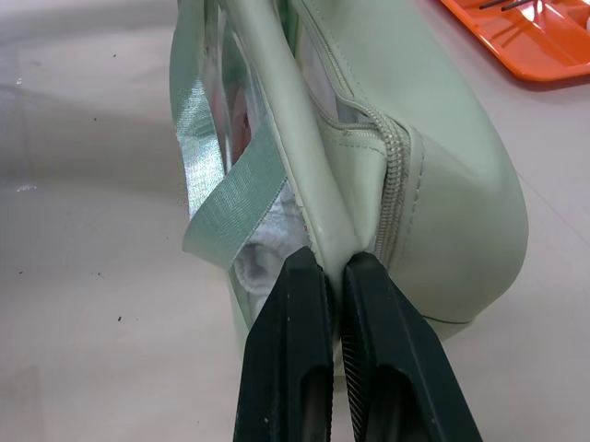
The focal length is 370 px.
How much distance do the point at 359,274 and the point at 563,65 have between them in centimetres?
43.2

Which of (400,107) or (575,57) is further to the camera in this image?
(575,57)

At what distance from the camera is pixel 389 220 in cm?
9.6

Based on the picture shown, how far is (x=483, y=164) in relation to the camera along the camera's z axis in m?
0.10

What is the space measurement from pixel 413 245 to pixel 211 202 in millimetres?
68

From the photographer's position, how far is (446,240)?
10.3 centimetres

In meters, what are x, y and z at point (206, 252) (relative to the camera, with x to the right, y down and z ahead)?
(-0.033, 0.012, 0.140)

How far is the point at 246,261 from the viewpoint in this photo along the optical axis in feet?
0.48

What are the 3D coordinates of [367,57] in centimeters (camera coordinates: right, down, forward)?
(2.5, -5.4, 11.8)

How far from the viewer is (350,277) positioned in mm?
77

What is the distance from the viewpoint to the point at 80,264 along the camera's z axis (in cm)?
23.0

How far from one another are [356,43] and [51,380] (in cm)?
22.1

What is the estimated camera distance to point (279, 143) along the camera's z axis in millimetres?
91

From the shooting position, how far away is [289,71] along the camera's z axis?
3.83 inches

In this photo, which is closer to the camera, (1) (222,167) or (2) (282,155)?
(2) (282,155)

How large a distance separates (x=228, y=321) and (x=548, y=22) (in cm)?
49.1

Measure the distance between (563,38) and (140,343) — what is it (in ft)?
1.68

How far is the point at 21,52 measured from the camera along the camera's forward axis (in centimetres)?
34.9

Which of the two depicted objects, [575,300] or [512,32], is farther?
[512,32]

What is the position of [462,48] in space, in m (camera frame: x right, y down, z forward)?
(0.183, -0.186, 0.388)

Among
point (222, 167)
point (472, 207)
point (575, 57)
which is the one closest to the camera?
point (472, 207)

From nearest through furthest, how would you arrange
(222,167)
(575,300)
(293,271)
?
(293,271)
(222,167)
(575,300)

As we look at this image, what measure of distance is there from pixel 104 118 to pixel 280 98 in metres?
0.27
